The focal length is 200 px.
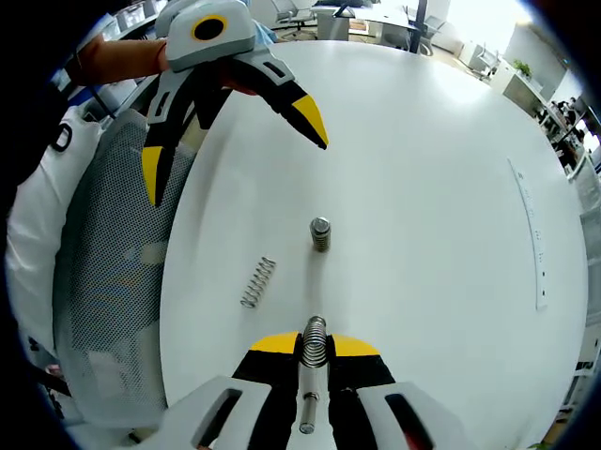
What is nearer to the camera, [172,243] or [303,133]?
[303,133]

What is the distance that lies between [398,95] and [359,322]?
37.6 cm

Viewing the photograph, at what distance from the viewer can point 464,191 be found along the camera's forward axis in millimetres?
208

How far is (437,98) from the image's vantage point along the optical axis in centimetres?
26.6

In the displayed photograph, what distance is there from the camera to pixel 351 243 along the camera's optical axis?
0.20 metres

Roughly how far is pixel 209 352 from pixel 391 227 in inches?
9.57

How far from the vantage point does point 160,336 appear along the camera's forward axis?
0.18 metres

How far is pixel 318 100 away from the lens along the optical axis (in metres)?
0.27

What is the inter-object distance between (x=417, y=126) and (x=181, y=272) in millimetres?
393

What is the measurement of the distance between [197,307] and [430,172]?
0.33m

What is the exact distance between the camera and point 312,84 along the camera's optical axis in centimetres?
28.2

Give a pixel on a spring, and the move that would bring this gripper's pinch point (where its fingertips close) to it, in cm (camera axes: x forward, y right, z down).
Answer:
(316, 337), offset (-2.3, 0.0, -0.7)

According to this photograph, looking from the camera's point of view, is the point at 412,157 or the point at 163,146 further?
the point at 412,157

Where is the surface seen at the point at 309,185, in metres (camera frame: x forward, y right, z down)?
(0.221, 0.000, -0.063)

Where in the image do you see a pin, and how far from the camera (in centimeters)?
(307, 409), 15.4 centimeters

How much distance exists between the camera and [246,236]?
0.21 meters

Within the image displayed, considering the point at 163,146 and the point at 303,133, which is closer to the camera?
the point at 163,146

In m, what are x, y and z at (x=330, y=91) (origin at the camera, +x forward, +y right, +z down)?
(0.273, 0.036, -0.258)

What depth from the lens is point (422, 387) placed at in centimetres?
14.9
